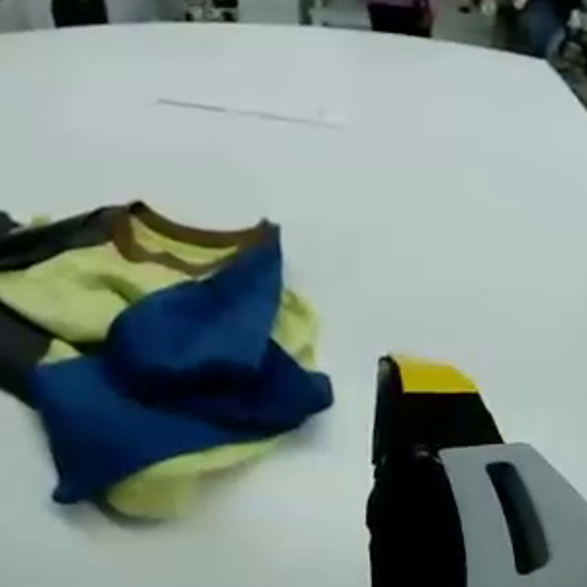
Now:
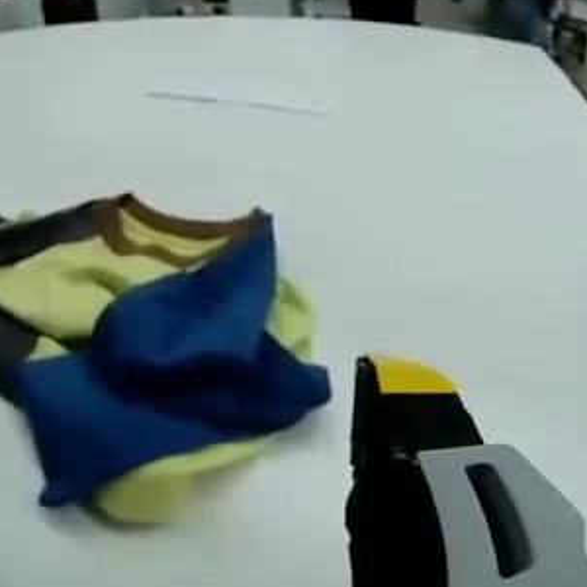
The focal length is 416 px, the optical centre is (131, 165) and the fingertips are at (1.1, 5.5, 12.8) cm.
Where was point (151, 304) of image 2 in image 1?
[163, 310]
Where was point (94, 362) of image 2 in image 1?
[107, 366]
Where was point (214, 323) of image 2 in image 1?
[222, 331]
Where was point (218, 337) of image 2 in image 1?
[226, 344]
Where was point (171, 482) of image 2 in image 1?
[179, 480]
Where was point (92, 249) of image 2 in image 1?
[104, 255]
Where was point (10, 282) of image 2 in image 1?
[24, 286]
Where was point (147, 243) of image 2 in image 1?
[159, 251]
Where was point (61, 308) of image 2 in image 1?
[74, 312]
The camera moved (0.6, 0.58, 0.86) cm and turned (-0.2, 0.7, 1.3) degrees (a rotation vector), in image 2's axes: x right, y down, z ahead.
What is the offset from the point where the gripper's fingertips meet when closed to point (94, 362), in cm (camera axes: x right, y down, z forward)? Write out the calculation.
In image 1: (107, 366)
Lens distortion: too large to triangulate
Estimated depth ≈ 20.6 cm
Right of the camera ≈ -2.0 cm
Down from the camera ≈ 10.7 cm
From the fingertips = (right, down, depth) - fingertips = (-2.0, 10.7, 20.6) - (1.1, 5.5, 12.8) = (-3.1, 5.2, 7.8) cm
Would the fingertips close on that exact spot? no
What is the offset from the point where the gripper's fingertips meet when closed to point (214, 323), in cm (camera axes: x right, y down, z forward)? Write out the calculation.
In image 1: (222, 331)
Lens distortion: too large to triangulate
Estimated depth ≈ 19.2 cm
Right of the camera ≈ 4.1 cm
Down from the camera ≈ 7.8 cm
From the fingertips = (right, down, depth) - fingertips = (4.1, 7.8, 19.2) - (1.1, 5.5, 12.8) = (3.0, 2.3, 6.4) cm
Would the fingertips close on that exact spot? no
